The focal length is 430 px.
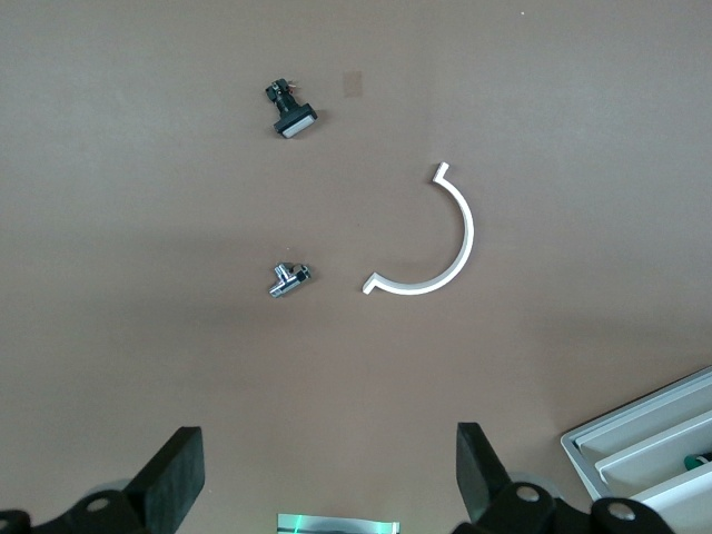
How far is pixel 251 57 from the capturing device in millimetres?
526

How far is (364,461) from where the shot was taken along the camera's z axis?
0.65 meters

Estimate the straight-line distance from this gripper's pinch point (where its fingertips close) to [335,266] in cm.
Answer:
42.4

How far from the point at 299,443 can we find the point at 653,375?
1.697ft

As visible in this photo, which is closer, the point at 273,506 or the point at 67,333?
the point at 67,333

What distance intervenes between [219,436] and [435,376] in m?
0.34

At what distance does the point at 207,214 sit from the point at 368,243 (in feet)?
0.72

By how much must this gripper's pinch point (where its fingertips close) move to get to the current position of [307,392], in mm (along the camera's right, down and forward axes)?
(-65, 113, 464)

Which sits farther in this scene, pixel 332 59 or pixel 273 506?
pixel 273 506

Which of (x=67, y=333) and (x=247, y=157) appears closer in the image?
(x=247, y=157)

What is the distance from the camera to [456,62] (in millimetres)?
517

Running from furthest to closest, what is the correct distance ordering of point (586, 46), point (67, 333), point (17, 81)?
point (67, 333), point (17, 81), point (586, 46)

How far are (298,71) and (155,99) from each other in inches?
7.35

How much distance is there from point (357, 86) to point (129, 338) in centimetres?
47.3

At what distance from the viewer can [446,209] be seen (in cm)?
55.8

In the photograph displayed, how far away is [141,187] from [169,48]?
178mm

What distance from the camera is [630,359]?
1.951ft

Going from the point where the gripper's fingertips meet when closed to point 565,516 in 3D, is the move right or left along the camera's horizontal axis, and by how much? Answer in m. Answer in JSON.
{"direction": "right", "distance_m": 0.060}

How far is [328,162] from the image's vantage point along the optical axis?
0.55 m

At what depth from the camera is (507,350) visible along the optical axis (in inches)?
23.62

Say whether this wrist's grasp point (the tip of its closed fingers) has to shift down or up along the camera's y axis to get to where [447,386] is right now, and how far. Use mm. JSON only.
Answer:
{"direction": "down", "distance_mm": 102}

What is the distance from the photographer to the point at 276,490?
0.67m

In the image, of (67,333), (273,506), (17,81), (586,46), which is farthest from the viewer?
(273,506)

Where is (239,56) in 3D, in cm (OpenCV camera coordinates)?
(-14.7, -26.5, 52.6)

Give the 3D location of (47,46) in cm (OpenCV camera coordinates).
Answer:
(-38.9, -28.1, 53.3)

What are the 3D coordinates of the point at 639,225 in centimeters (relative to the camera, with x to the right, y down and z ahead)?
(36.1, -6.0, 55.2)

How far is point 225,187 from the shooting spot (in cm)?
56.4
